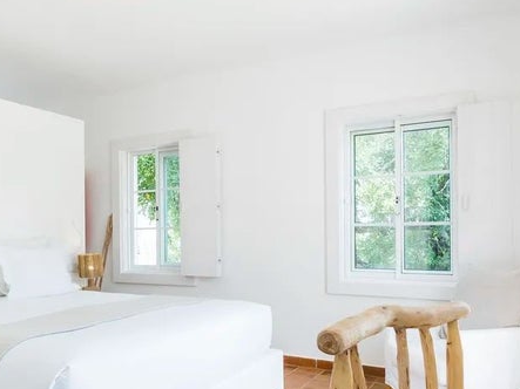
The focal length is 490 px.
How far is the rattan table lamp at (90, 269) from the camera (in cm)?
430.1
